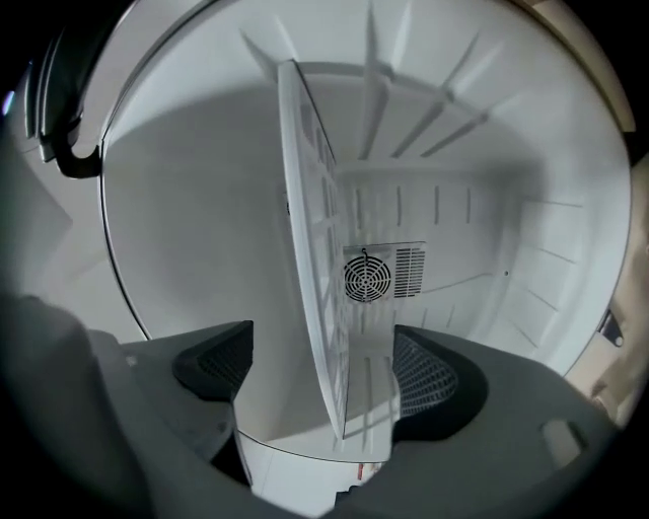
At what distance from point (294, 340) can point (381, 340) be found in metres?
0.182

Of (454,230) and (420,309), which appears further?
(420,309)

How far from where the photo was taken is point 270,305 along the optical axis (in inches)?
9.17

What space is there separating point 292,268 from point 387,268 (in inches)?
6.68

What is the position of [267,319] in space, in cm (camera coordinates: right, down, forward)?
(-9.1, 9.9, 22.2)

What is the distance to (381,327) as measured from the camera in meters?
0.282

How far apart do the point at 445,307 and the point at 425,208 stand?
194 mm

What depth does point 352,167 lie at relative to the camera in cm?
20.3

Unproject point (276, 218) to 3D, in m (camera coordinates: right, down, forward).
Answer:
(-0.084, -0.066, 0.252)

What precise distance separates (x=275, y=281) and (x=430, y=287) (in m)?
0.272

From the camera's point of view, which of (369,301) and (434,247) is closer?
(434,247)

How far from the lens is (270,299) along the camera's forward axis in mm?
234

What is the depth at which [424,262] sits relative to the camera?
22.7 centimetres

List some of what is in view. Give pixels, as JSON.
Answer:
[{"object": "white wire shelf", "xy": [315, 265]}]

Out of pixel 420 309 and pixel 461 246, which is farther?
pixel 420 309

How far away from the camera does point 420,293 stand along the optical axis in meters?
0.245

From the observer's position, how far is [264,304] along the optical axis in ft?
0.719

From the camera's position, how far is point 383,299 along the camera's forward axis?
0.261 meters
